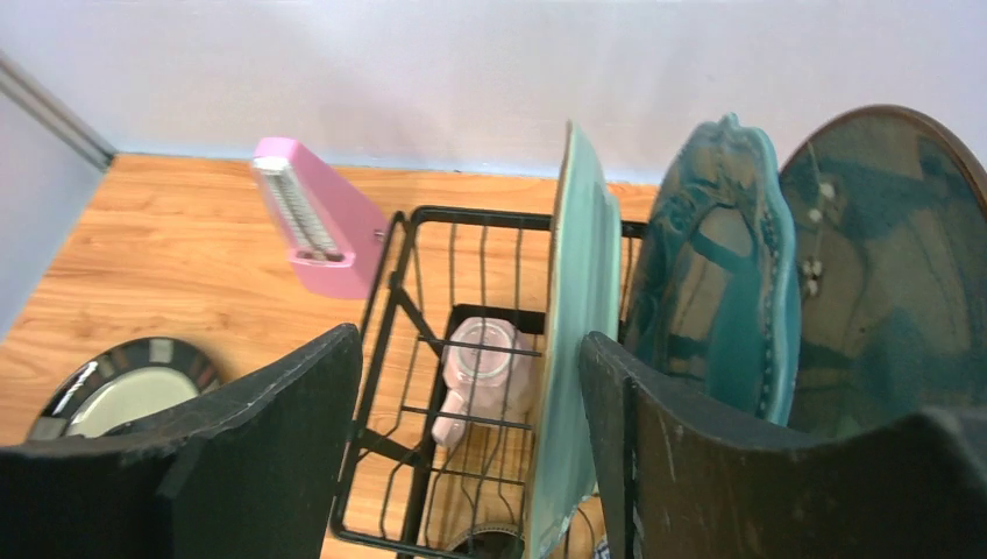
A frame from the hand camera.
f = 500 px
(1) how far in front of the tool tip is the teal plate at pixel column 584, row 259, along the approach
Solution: 0.023 meters ahead.
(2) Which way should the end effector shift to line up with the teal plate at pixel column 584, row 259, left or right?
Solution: It's right for the teal plate at pixel column 584, row 259.
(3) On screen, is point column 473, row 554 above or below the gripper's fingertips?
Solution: In the photo, point column 473, row 554 is below the gripper's fingertips.
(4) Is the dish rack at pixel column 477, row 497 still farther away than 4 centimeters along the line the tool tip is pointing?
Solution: yes
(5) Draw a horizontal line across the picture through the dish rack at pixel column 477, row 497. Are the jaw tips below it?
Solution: No.
